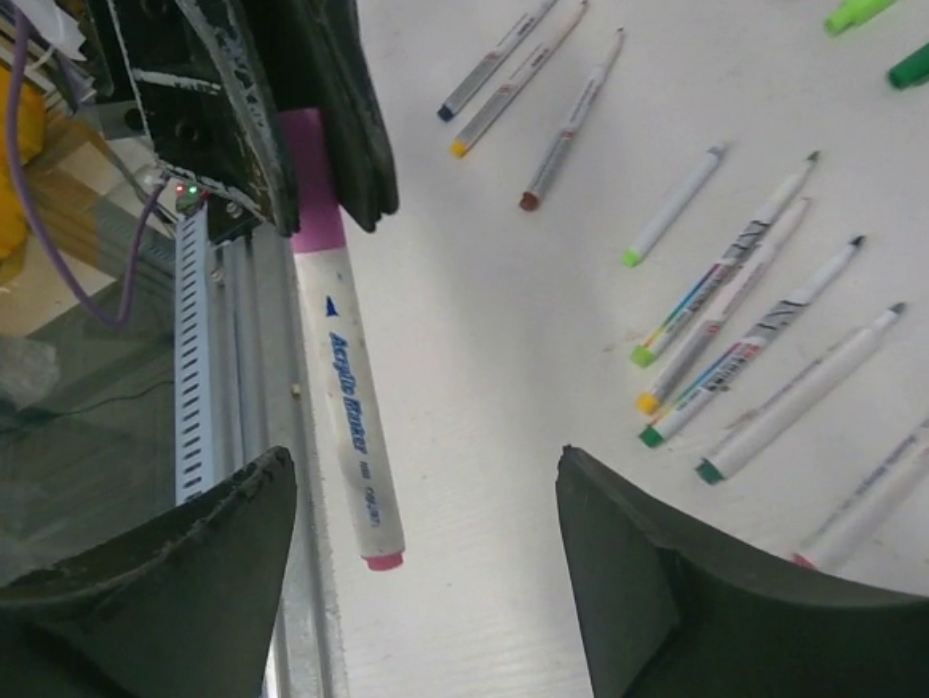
Quick check: the pink-ended pen at pixel [329, 302] or the green cap at pixel [915, 67], which is closer to the claw? Tell me briefly.

Nearer: the pink-ended pen

